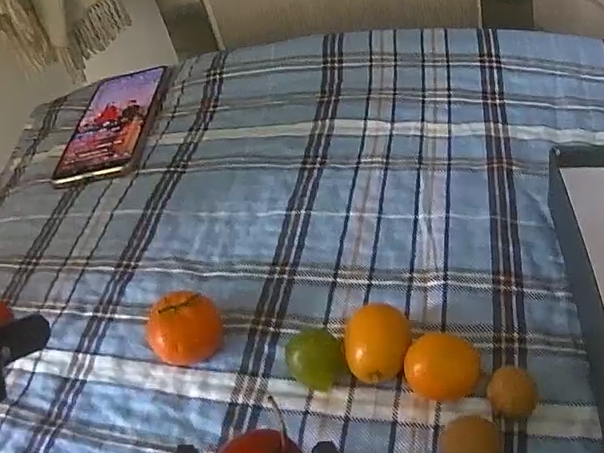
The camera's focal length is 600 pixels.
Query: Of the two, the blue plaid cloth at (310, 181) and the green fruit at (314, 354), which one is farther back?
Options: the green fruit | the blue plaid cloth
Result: the blue plaid cloth
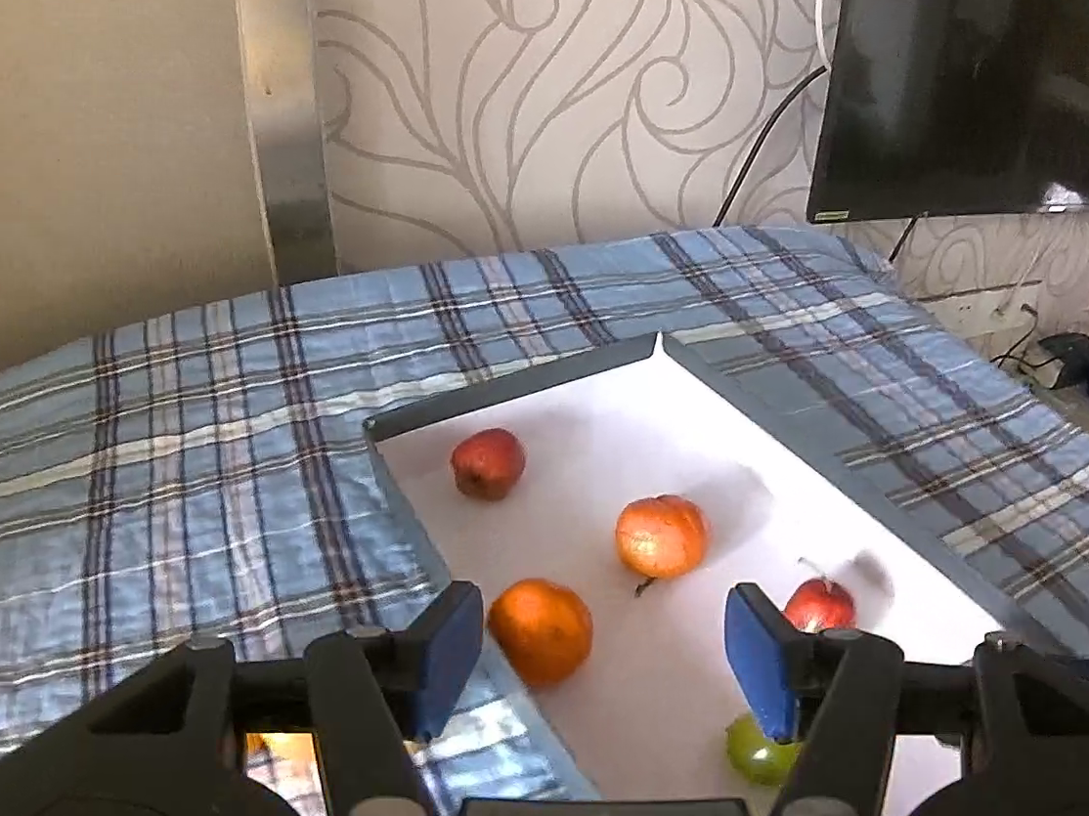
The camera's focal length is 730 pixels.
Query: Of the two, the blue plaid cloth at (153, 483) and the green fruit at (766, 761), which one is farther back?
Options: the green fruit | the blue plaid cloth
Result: the blue plaid cloth
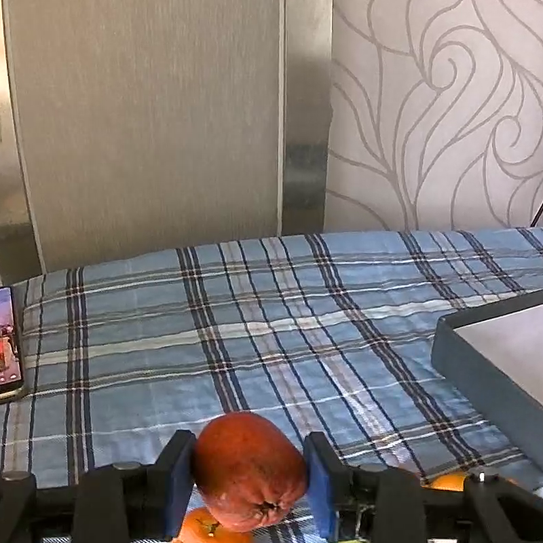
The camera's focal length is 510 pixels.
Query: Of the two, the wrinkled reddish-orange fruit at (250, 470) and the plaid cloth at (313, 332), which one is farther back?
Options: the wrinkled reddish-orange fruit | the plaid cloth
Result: the plaid cloth
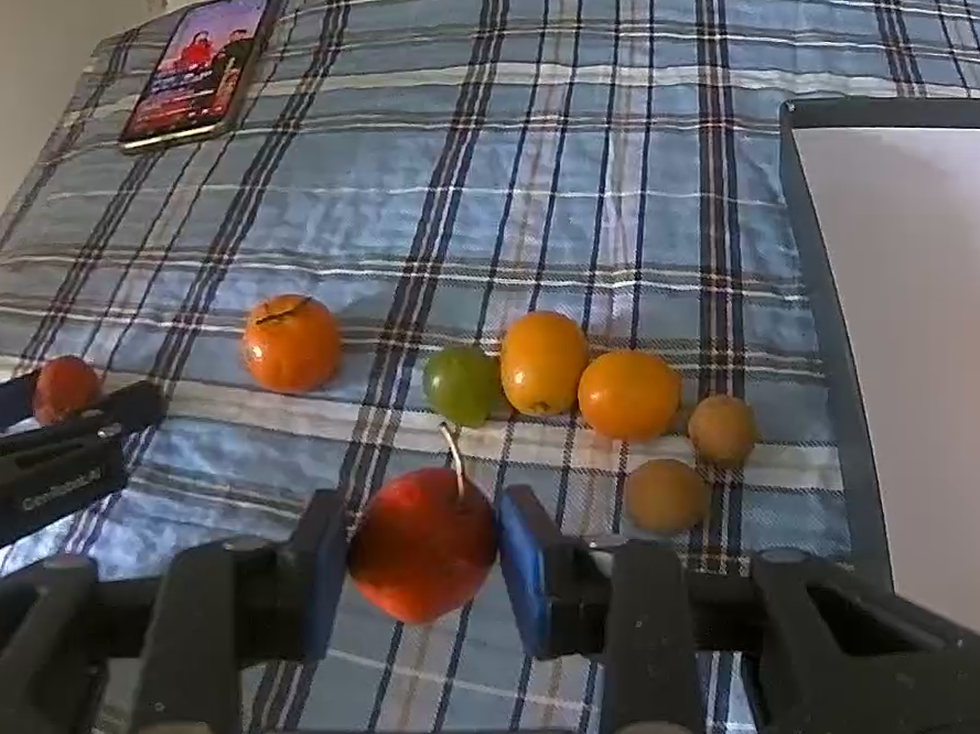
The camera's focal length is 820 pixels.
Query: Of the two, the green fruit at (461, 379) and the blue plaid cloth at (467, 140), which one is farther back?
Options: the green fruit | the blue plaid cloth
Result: the blue plaid cloth
